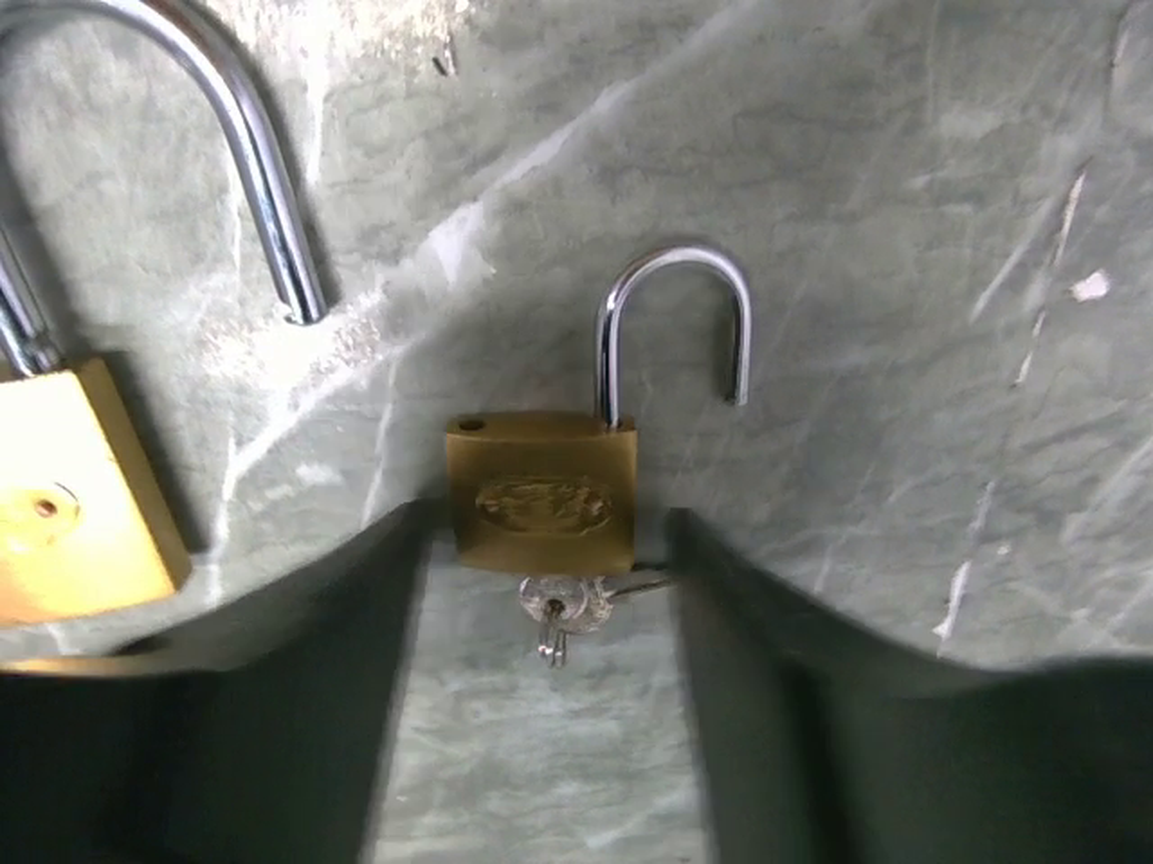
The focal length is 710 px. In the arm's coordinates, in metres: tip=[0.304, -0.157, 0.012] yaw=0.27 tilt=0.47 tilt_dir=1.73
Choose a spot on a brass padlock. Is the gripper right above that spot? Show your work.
Brass padlock: at (543, 481)
Where the gripper would land: (546, 520)
Offset right in the picture ≈ 0.000 m
Offset up in the picture ≈ 0.015 m
Picture right, in the arm's axes = (cos(yaw), sin(yaw)) = (cos(0.27), sin(0.27)) = (0.964, 0.267)
Picture up, in the arm's axes = (-sin(yaw), cos(yaw)) = (-0.267, 0.964)
Move = offset right × picture right + offset up × picture up = 0.000 × (0.964, 0.267) + 0.015 × (-0.267, 0.964) = (-0.004, 0.014) m
Goal = tip + move = (0.304, -0.157) + (-0.004, 0.014) = (0.300, -0.143) m
Distance to move = √((-0.004)² + 0.014²) = 0.015 m
Lined up (within 0.02 m)? 0.015 < 0.02, so yes
